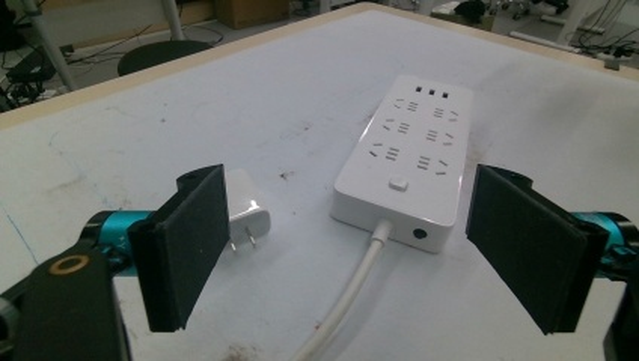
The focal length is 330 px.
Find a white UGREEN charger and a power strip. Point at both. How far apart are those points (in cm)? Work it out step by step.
White UGREEN charger: pixel (249, 215), depth ~ 21.4 cm
Power strip: pixel (398, 184), depth ~ 23.4 cm
Difference across the image ~ 10.4 cm
Depth difference = 23.4 - 21.4 = 2.0 cm
Total distance = sqrt(difference across the image**2 + depth difference**2) = sqrt(10.4**2 + 2.0**2) = 10.6 cm
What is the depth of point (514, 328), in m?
0.193
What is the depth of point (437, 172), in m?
0.251
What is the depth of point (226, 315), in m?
0.193
